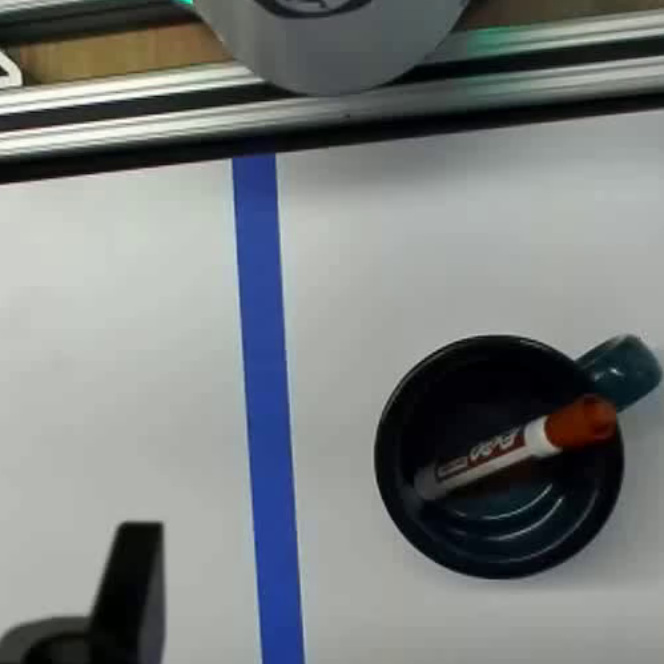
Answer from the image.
Query: Sweeping the handle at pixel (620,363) closer to the cup: fingers go on which side of the handle, right or left, in the camera view?
Result: Right
Query: Were the handle swapped with the cup, would the handle move toward the right side of the frame?
Result: No
Query: If the photo is revealed on screen with an upward wipe, which of the cup or the handle shows up first?
Result: The cup
